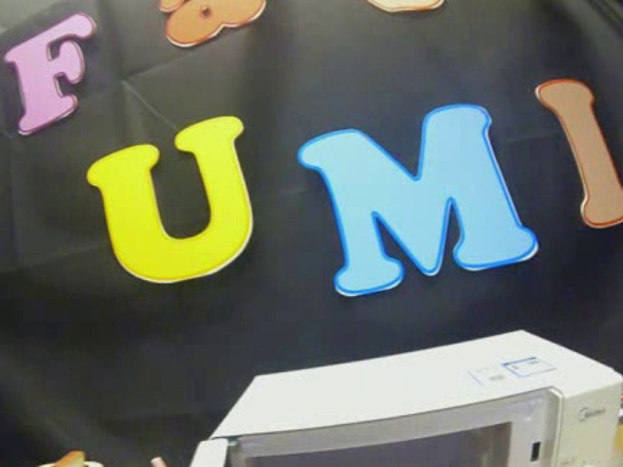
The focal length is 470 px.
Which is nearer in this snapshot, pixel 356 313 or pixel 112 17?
pixel 356 313

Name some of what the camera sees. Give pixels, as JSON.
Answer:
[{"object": "microwave", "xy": [439, 438]}]

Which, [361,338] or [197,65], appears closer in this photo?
[361,338]

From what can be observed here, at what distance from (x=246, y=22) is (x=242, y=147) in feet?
1.055

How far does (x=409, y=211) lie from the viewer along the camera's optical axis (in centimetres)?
77.1

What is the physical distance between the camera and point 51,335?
2.579ft

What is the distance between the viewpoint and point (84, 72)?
0.905 metres

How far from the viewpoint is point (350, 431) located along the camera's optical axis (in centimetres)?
36.4

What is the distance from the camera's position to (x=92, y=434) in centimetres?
74.1

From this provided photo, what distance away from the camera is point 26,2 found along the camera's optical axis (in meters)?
1.837

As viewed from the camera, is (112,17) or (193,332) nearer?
(193,332)

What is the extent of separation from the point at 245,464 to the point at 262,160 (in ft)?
1.935

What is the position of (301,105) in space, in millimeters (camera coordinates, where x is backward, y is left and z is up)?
(-826, 0, 259)

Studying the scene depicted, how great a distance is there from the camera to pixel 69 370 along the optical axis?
2.536ft

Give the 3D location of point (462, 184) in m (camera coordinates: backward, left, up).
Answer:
(-0.765, -0.261, 0.101)

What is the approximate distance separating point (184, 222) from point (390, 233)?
0.355 meters

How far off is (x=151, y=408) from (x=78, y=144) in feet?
2.046

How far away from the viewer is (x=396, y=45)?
0.819 m
